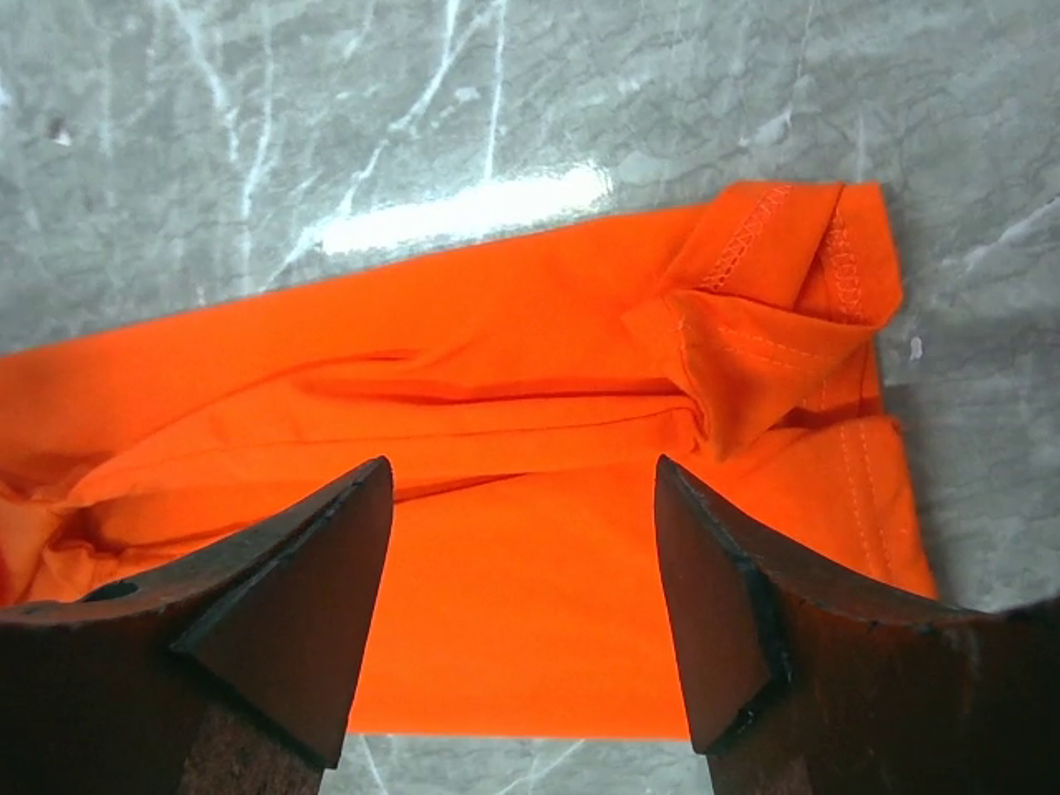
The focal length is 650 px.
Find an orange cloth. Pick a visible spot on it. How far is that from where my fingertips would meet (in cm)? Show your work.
Where the fingertips would meet: pixel (519, 475), depth ≈ 14.9 cm
Orange cloth: pixel (524, 373), depth ≈ 24.4 cm
Forward = object depth - fingertip depth = 24.4 - 14.9 = 9.5 cm
Right of the fingertips ≈ -0.2 cm
Down from the fingertips ≈ -2.6 cm
Distance = √(forward² + right² + down²) = √(9.5² + (-0.2)² + (-2.6)²) = 9.9 cm
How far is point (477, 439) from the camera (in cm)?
25.1
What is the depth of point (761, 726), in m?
0.074
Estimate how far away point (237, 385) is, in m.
0.292
